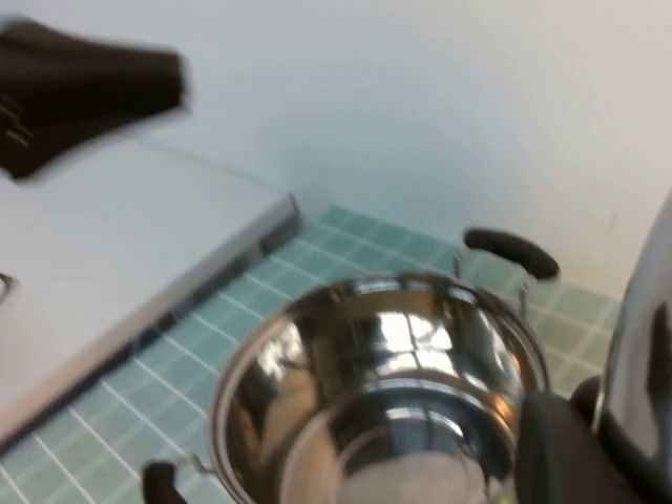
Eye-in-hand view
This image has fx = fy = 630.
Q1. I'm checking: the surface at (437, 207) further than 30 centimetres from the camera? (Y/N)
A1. Y

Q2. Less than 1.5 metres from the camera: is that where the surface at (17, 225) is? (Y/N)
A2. Y

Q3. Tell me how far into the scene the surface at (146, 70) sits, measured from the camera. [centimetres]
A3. 25.5

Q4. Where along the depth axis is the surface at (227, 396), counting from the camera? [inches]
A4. 18.2

